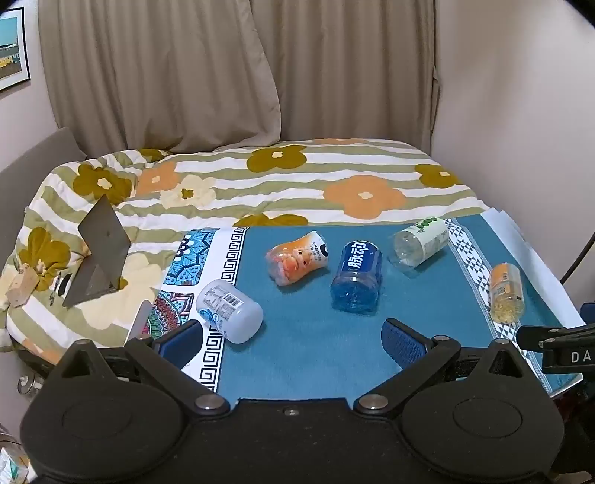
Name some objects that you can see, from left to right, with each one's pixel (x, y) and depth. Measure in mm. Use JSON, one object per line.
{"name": "gray laptop", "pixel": [99, 274], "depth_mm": 715}
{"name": "floral striped blanket", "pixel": [158, 197], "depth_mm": 1045}
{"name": "white plastic bottle", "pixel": [237, 317], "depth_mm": 322}
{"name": "beige curtain", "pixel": [340, 68], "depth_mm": 1182}
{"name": "blue plastic bottle", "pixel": [355, 287], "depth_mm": 350}
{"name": "white plastic bottle", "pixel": [412, 245], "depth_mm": 410}

